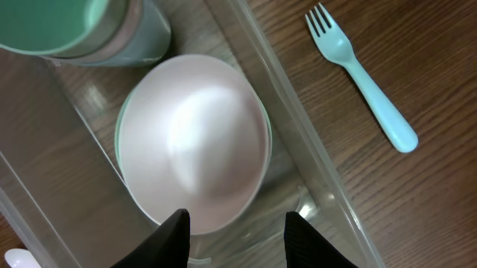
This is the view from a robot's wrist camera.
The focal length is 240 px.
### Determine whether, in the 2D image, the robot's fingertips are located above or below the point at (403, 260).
In the 2D image, the robot's fingertips are above the point at (403, 260).

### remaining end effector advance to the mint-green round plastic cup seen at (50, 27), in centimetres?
The mint-green round plastic cup seen at (50, 27) is 4.9 cm ahead.

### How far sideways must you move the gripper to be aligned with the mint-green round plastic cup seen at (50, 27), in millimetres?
86 mm left or so.

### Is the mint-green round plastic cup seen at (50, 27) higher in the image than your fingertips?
Yes.

